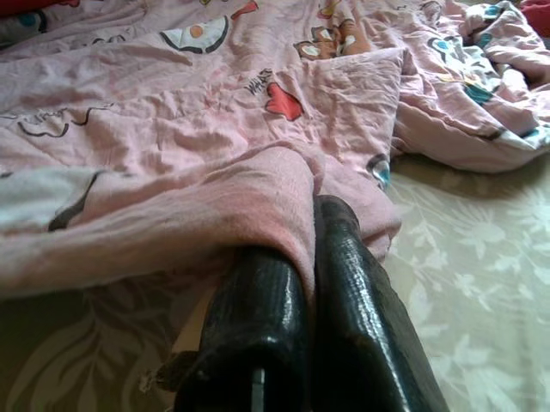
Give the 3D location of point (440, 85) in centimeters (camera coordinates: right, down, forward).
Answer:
(27.4, -19.0, 55.6)

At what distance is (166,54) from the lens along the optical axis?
0.624m

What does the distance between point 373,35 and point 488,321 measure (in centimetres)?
66.8

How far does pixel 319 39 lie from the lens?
0.777m

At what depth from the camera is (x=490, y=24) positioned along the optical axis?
79.0 cm

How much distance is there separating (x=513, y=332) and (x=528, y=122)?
1.071 feet

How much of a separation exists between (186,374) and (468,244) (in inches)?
18.32

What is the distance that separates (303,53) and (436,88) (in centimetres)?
29.4

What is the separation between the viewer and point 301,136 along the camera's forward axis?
1.565 ft

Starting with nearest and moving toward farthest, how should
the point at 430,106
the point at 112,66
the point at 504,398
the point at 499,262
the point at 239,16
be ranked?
1. the point at 504,398
2. the point at 499,262
3. the point at 430,106
4. the point at 112,66
5. the point at 239,16

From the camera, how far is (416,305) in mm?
377

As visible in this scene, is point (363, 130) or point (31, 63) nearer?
point (363, 130)

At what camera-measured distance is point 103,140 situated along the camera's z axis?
0.433 meters

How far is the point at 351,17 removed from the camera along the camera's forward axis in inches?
32.54

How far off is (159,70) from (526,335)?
0.647 meters

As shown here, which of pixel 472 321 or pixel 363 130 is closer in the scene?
pixel 472 321

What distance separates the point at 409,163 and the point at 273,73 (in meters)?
0.258

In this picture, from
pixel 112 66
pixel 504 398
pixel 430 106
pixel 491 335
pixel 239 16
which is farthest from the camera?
pixel 239 16

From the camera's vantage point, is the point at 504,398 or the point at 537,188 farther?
the point at 537,188

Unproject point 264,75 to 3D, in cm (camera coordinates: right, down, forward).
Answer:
(-1.3, -20.2, 54.8)

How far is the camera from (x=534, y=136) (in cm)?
51.0

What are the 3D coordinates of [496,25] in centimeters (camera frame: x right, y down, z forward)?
(51.0, -40.2, 77.6)

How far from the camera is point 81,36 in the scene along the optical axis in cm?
65.4
